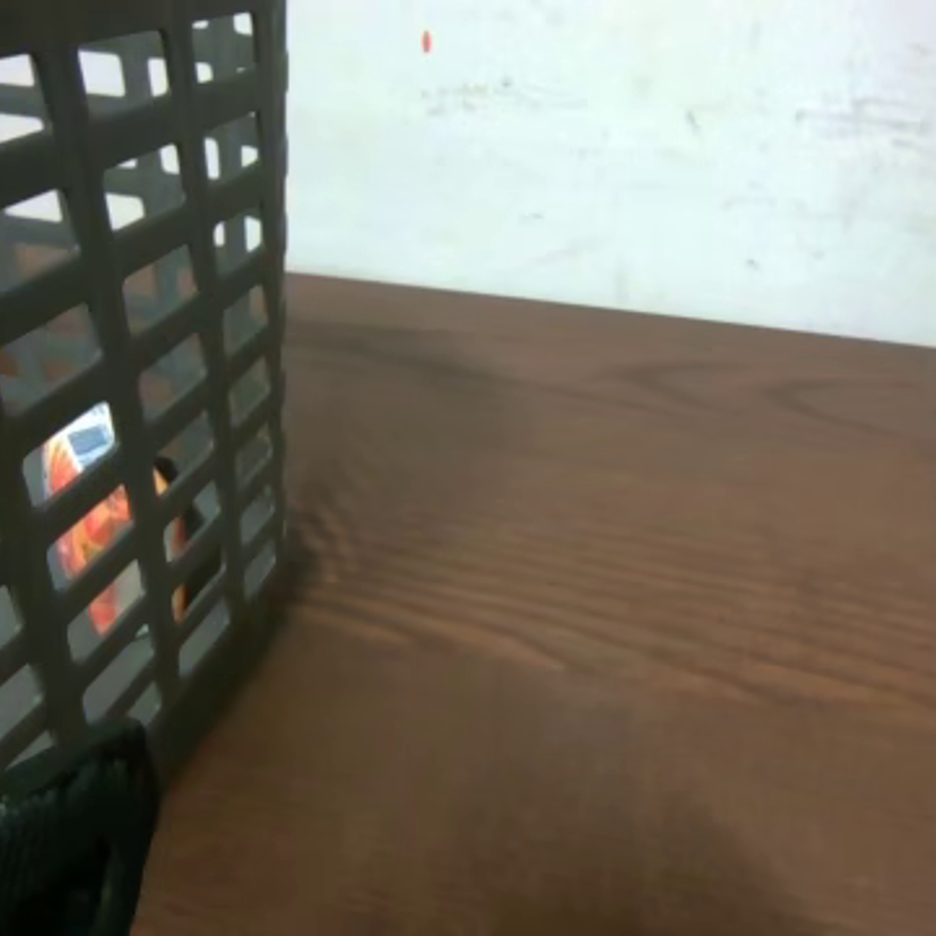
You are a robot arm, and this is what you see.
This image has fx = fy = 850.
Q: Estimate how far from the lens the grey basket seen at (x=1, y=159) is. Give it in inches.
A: 5.6
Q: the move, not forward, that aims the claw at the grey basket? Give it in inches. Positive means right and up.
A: (-3.6, 2.2)
